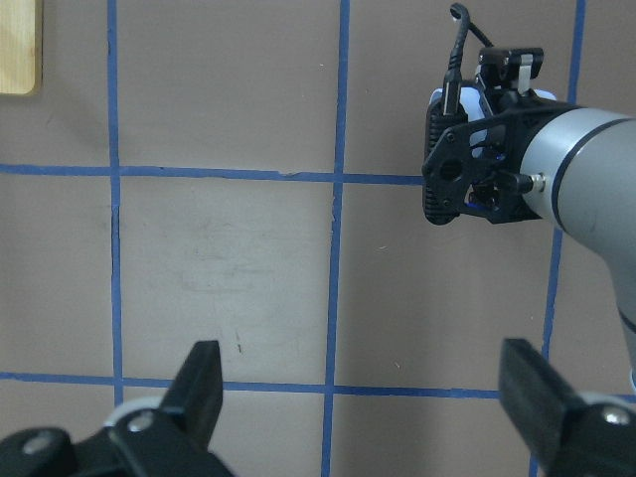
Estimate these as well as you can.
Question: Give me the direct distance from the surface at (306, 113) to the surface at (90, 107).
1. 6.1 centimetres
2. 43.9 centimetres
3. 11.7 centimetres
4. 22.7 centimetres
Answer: 4

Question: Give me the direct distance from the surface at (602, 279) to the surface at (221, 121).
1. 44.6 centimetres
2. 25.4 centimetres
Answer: 1

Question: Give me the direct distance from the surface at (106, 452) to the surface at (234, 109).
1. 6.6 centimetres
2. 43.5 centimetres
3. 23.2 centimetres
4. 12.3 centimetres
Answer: 2

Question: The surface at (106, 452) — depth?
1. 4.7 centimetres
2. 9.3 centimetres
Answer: 2

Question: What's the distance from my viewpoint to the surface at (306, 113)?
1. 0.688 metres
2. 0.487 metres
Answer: 2

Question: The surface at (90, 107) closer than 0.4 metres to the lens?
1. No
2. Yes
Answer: 1

